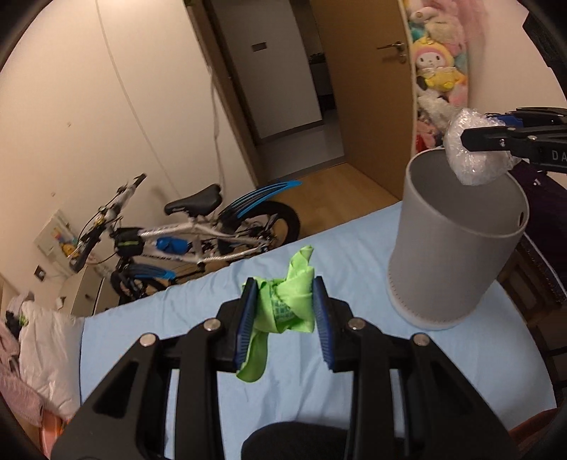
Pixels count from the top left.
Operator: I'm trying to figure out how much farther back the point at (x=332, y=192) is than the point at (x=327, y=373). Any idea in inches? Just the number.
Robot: 48.7
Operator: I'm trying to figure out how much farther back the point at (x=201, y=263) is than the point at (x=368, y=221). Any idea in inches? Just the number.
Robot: 15.5
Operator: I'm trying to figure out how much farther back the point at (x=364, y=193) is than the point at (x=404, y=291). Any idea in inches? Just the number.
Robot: 44.9
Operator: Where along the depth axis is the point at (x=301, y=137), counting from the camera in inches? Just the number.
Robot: 101.7
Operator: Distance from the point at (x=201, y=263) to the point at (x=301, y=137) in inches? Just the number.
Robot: 85.0
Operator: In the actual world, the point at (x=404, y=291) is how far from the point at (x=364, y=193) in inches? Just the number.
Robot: 49.4
